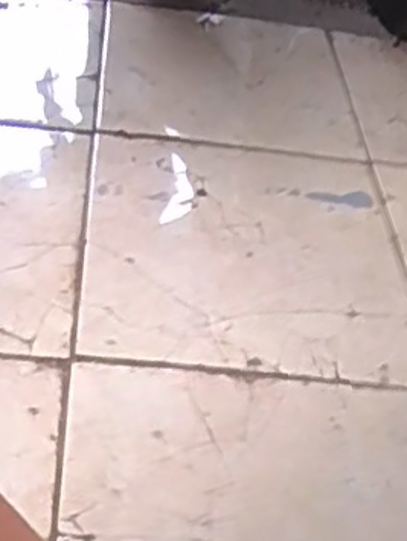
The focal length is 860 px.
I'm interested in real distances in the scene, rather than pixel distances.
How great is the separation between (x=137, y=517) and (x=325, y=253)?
44.1 cm

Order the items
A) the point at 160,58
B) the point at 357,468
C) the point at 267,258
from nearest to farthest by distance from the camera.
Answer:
the point at 357,468 → the point at 267,258 → the point at 160,58

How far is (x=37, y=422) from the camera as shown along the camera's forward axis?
0.86m

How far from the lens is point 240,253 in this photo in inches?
42.67

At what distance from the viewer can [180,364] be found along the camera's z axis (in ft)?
3.09

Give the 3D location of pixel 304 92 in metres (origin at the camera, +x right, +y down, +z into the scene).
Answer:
(0.164, -0.290, 1.392)

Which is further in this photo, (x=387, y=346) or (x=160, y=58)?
(x=160, y=58)

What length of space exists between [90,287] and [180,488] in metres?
0.26

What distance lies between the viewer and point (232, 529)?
0.82 m

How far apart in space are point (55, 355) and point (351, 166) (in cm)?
55.5

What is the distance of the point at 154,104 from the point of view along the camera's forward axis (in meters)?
1.26

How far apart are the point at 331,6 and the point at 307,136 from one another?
0.46m

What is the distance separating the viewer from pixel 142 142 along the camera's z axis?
3.995 ft

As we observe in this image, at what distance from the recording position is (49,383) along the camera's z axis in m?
0.90

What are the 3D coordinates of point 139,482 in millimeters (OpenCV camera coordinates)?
(-61, 193, 831)

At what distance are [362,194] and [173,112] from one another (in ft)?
0.98

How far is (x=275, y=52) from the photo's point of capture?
4.822 ft

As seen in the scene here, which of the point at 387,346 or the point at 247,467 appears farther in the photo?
the point at 387,346

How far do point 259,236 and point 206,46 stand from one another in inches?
18.84

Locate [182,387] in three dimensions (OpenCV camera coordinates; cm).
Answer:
(-2.3, 11.9, 92.0)

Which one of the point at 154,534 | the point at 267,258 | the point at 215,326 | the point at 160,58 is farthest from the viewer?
the point at 160,58

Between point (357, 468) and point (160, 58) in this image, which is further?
point (160, 58)

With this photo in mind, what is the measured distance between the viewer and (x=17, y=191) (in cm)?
109.2
